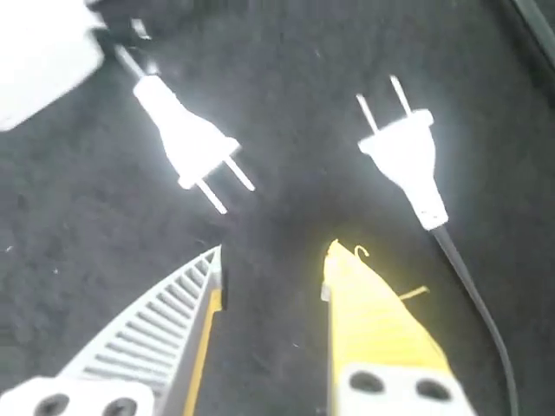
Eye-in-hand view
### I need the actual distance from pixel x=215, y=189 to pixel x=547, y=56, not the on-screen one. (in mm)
My estimate is 113 mm.

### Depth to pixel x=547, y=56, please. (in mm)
121 mm, roughly.

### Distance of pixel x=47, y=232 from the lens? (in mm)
Maybe 149 mm.

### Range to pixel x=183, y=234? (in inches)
It's about 5.6 in away.

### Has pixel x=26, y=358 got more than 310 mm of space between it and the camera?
No

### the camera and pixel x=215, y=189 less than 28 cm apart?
Yes

